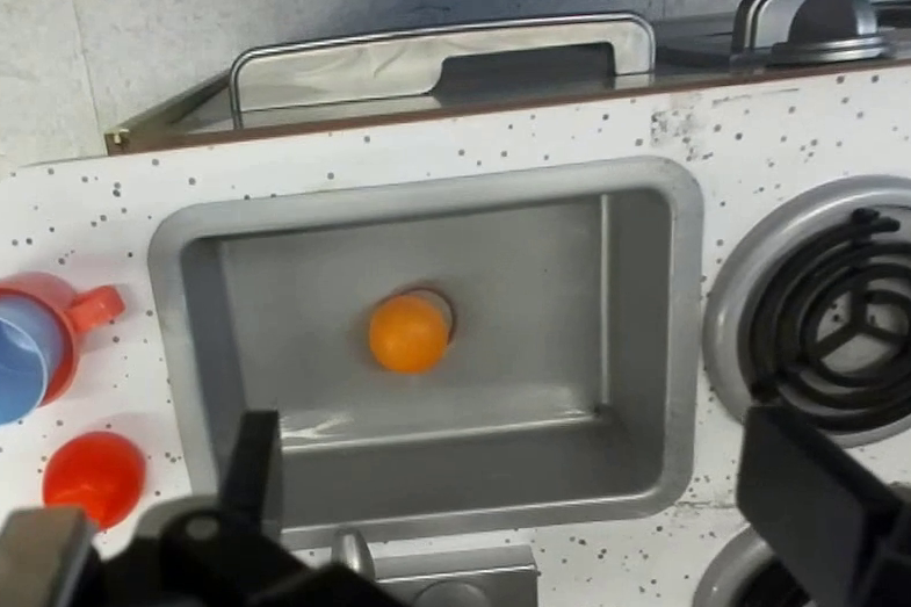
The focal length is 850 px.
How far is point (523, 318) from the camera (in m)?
0.473
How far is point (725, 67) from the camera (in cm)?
43.4
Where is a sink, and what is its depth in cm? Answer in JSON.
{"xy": [510, 261], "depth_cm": 46.0}
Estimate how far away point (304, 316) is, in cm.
47.4
